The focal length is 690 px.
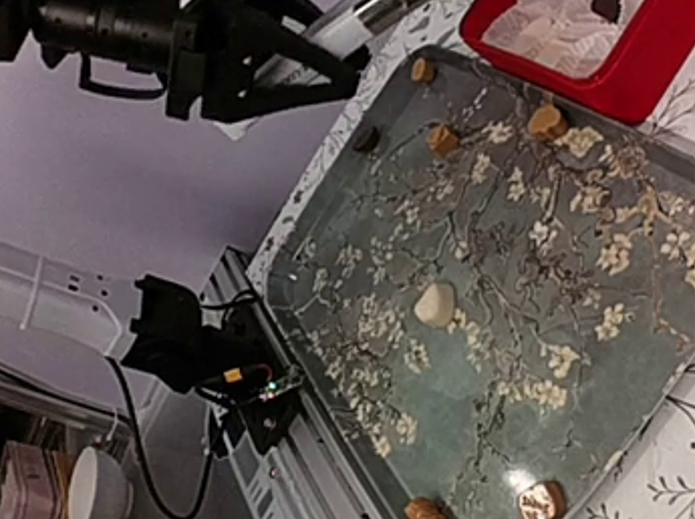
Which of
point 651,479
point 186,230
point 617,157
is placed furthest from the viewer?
point 186,230

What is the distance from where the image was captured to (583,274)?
0.42 m

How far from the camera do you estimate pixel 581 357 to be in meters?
0.40

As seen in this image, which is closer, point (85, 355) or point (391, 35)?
point (391, 35)

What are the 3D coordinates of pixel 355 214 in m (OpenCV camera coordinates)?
(0.008, -0.043, 0.659)

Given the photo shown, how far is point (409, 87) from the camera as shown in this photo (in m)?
0.67

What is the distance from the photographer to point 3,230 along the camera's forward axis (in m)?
0.76

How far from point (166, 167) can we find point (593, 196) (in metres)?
0.54

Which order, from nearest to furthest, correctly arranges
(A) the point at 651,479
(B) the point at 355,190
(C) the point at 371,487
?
(A) the point at 651,479 < (C) the point at 371,487 < (B) the point at 355,190

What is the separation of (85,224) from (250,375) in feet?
1.04

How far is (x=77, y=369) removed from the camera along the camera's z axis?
87.0 centimetres

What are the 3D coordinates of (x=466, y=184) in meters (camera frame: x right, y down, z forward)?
(0.095, -0.061, 0.542)

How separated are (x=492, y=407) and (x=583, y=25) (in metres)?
0.29

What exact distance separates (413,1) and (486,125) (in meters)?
0.23

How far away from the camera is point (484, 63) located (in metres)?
0.56

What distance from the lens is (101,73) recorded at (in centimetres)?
72.8

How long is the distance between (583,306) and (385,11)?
0.704 feet

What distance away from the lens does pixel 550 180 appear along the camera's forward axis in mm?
470

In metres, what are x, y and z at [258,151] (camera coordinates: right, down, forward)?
(-0.110, -0.130, 0.831)

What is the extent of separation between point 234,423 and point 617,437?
0.45 metres

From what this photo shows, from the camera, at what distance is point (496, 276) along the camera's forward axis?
476mm

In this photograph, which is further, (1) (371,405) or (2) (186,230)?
(2) (186,230)

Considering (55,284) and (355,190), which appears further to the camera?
(355,190)
